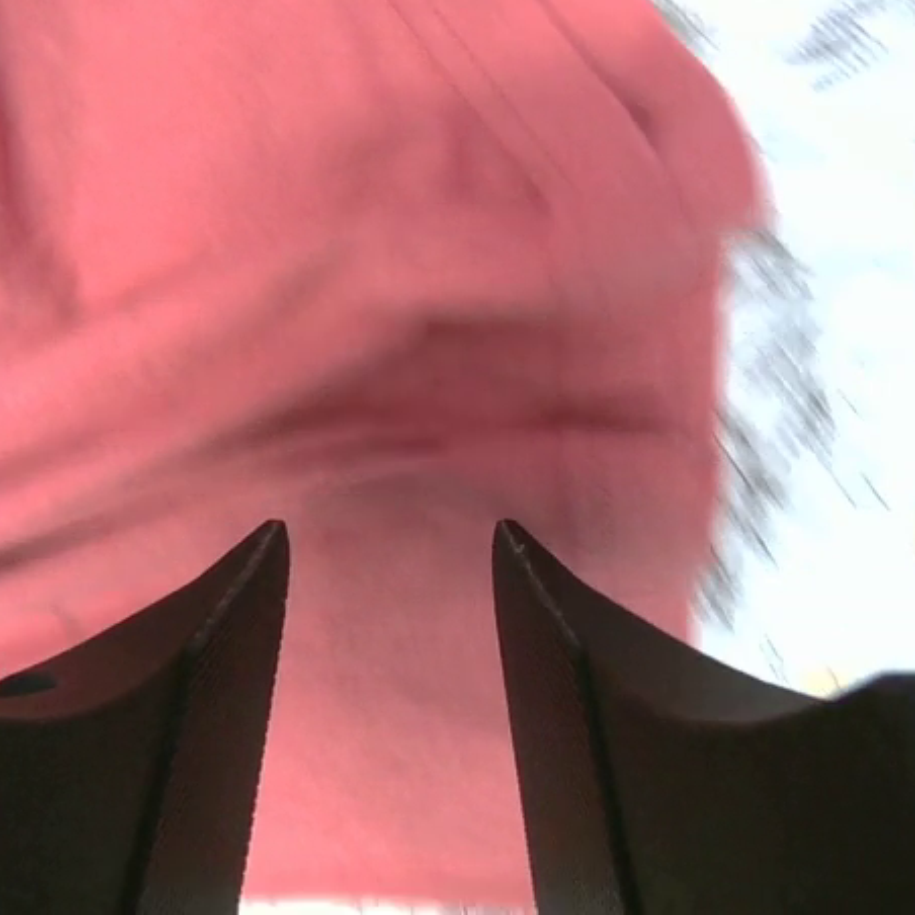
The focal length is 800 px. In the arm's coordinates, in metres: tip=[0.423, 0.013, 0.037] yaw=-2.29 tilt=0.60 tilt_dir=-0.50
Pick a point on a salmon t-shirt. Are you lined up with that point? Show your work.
Salmon t-shirt: pixel (154, 247)
Spot straight below the gripper: (407, 491)
Gap right in the image ≈ -0.053 m
Gap up in the image ≈ 0.052 m
Image right, in the arm's axes = (cos(yaw), sin(yaw)) = (cos(-2.29), sin(-2.29)) = (-0.659, -0.752)
Image up, in the arm's axes = (-sin(yaw), cos(yaw)) = (0.752, -0.659)
Move = gap right · image right + gap up · image up = -0.053 · (-0.659, -0.752) + 0.052 · (0.752, -0.659) = (0.074, 0.006) m
New position = tip + move = (0.423, 0.013) + (0.074, 0.006) = (0.497, 0.019) m
Distance to move = √(0.074² + 0.006²) = 0.074 m
Lined up (within 0.02 m)? 0.074 ≥ 0.02, so no
